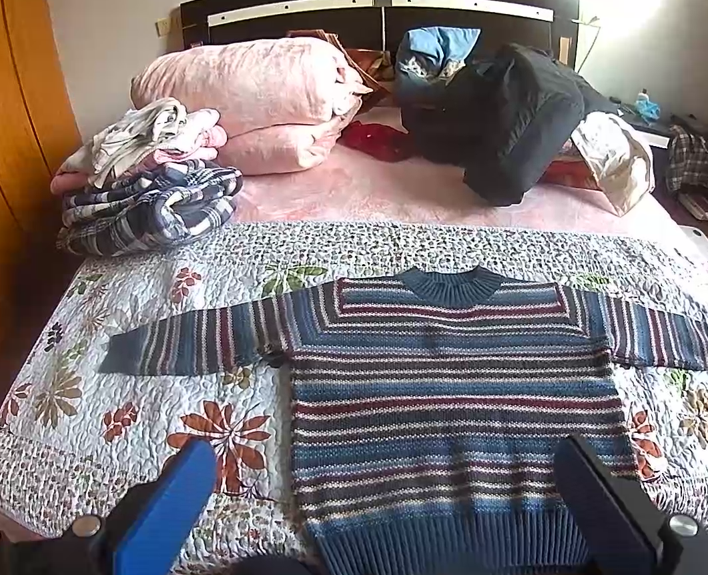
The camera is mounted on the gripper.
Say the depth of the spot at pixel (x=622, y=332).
0.624 metres.

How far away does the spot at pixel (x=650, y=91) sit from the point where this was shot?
1.689 metres.

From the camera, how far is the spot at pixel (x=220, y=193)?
0.924 metres.

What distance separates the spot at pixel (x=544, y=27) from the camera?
1.543 metres.

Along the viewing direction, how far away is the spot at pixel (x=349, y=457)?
0.501 metres.

